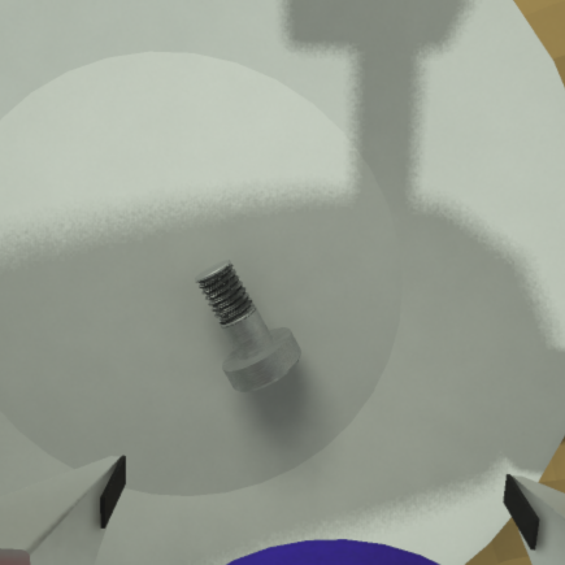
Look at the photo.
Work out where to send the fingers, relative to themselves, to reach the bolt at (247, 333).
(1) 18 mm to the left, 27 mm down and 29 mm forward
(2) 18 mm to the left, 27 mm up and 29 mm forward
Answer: (2)
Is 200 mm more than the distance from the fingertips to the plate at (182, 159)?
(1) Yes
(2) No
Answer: (1)
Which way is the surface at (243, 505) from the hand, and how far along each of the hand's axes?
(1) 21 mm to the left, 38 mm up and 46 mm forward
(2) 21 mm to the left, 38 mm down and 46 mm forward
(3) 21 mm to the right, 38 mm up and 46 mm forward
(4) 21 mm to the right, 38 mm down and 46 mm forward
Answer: (2)
